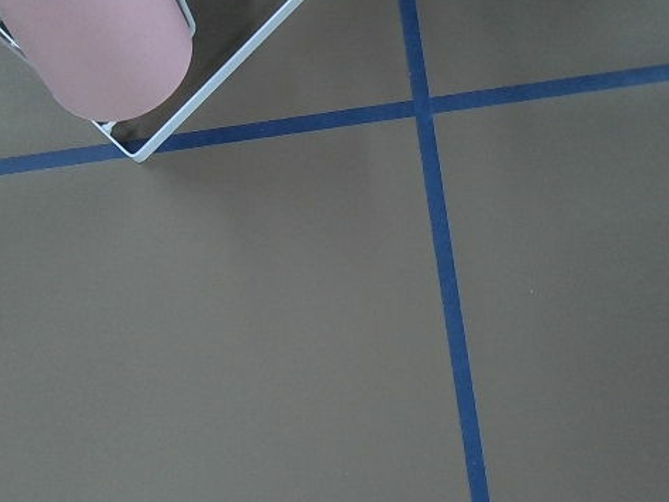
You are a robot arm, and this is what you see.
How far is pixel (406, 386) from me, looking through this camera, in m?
about 0.383 meters
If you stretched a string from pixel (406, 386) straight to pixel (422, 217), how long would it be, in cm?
about 10.0 centimeters
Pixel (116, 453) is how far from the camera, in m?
about 0.379 meters
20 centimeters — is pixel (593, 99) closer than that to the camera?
no
